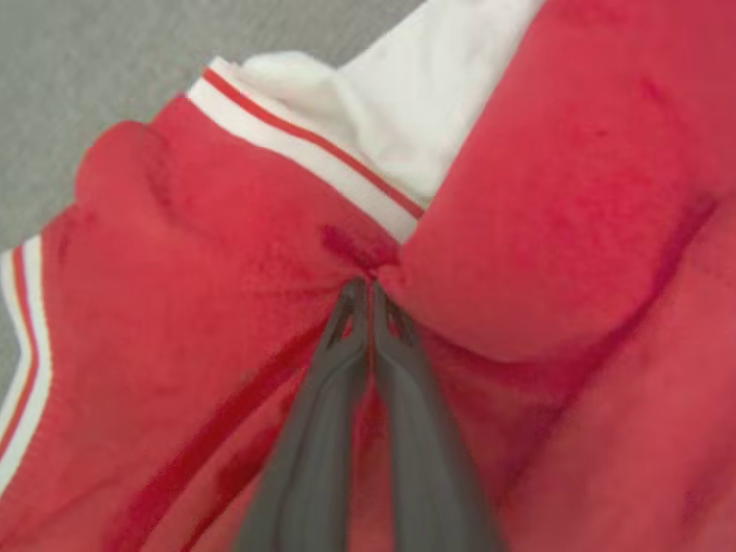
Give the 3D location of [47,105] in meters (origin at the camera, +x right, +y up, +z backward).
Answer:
(-0.126, 0.067, -0.144)

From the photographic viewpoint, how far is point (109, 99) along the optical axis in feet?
0.460

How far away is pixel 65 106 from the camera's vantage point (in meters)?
0.142

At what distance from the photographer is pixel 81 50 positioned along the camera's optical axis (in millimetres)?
145

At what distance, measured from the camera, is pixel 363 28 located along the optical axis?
133mm

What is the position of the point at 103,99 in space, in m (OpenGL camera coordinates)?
(-0.101, 0.068, -0.141)

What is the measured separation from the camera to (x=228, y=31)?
13.8 cm

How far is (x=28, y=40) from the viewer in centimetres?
14.9

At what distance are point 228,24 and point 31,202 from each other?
0.328 feet

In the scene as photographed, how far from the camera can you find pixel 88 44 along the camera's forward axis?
0.145m

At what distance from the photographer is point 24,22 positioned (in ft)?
0.497

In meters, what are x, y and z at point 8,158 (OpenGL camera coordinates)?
(-0.141, 0.046, -0.143)

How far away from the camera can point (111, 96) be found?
14.0cm
